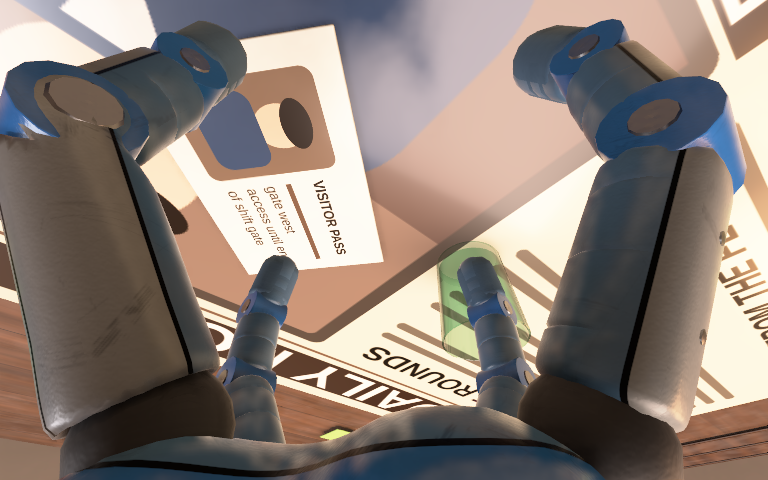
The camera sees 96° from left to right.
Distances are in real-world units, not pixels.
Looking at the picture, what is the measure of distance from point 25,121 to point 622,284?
0.276 feet

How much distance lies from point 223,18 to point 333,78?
0.239ft

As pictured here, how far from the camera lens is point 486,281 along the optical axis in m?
0.16

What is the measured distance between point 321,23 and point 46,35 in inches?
6.87

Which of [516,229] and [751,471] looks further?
[751,471]

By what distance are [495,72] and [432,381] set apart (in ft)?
1.61

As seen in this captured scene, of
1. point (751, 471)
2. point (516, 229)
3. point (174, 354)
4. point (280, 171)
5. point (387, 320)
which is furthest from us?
point (751, 471)

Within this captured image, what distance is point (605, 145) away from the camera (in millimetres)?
60

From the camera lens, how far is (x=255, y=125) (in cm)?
25.6

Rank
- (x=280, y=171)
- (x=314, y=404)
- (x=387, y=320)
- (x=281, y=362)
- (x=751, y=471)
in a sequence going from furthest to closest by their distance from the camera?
(x=751, y=471)
(x=314, y=404)
(x=281, y=362)
(x=387, y=320)
(x=280, y=171)

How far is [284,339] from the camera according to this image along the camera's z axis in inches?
18.87

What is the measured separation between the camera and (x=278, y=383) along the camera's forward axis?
0.58 metres

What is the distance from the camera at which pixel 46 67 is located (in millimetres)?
52

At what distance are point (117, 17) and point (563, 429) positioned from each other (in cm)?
29.7

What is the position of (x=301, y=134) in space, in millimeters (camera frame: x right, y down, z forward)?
(-63, -80, 261)

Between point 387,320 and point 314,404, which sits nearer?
point 387,320

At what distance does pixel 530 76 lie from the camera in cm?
9.6

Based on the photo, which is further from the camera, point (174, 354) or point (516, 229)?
point (516, 229)

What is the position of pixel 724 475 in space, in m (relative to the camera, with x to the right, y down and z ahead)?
(1.632, 1.129, 1.650)

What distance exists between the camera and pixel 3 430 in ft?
2.52

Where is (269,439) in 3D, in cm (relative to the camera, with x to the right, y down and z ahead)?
(-3.3, 5.7, 9.9)

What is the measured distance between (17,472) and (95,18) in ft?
7.80

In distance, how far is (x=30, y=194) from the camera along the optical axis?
4.5 centimetres
